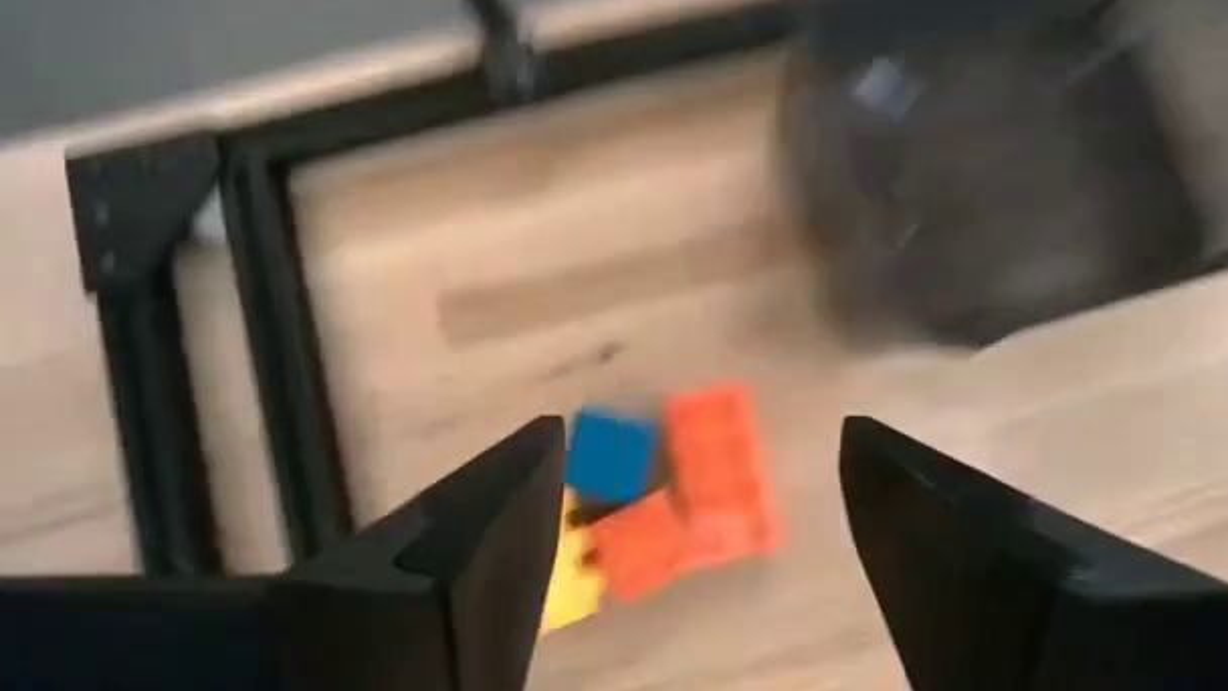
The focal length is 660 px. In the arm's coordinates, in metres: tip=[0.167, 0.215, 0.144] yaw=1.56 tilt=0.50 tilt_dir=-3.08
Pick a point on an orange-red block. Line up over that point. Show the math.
Orange-red block: at (711, 429)
Going straight down, the gripper lands at: (693, 441)
Gap right in the image ≈ 0.007 m
Gap up in the image ≈ 0.005 m
Image right, in the arm's axes = (cos(yaw), sin(yaw)) = (cos(1.56), sin(1.56)) = (0.011, 1.000)
Image up, in the arm's axes = (-sin(yaw), cos(yaw)) = (-1.000, 0.011)
Move = gap right × image right + gap up × image up = 0.007 × (0.011, 1.000) + 0.005 × (-1.000, 0.011) = (-0.005, 0.007) m
New position = tip + move = (0.167, 0.215) + (-0.005, 0.007) = (0.162, 0.222) m
Distance to move = √((-0.005)² + 0.007²) = 0.009 m
Lined up to begin with (within 0.02 m)? 0.009 < 0.02, so yes
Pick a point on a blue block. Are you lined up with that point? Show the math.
Blue block: at (612, 443)
Going straight down, the gripper lands at: (693, 441)
Gap right in the image ≈ -0.029 m
Gap up in the image ≈ 0.000 m
Image right, in the arm's axes = (cos(yaw), sin(yaw)) = (cos(1.56), sin(1.56)) = (0.011, 1.000)
Image up, in the arm's axes = (-sin(yaw), cos(yaw)) = (-1.000, 0.011)
Move = gap right × image right + gap up × image up = -0.029 × (0.011, 1.000) + 0.000 × (-1.000, 0.011) = (0.000, -0.029) m
New position = tip + move = (0.167, 0.215) + (0.000, -0.029) = (0.167, 0.186) m
Distance to move = √(0.000² + (-0.029)²) = 0.029 m
Lined up (within 0.02 m)? 0.029 ≥ 0.02, so no
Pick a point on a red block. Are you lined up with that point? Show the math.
Red block: at (639, 534)
Going straight down, the gripper lands at: (693, 441)
Gap right in the image ≈ -0.020 m
Gap up in the image ≈ -0.032 m
Image right, in the arm's axes = (cos(yaw), sin(yaw)) = (cos(1.56), sin(1.56)) = (0.011, 1.000)
Image up, in the arm's axes = (-sin(yaw), cos(yaw)) = (-1.000, 0.011)
Move = gap right × image right + gap up × image up = -0.020 × (0.011, 1.000) + (-0.032) × (-1.000, 0.011) = (0.032, -0.020) m
New position = tip + move = (0.167, 0.215) + (0.032, -0.020) = (0.199, 0.195) m
Distance to move = √(0.032² + (-0.020)²) = 0.038 m
Lined up (within 0.02 m)? 0.038 ≥ 0.02, so no
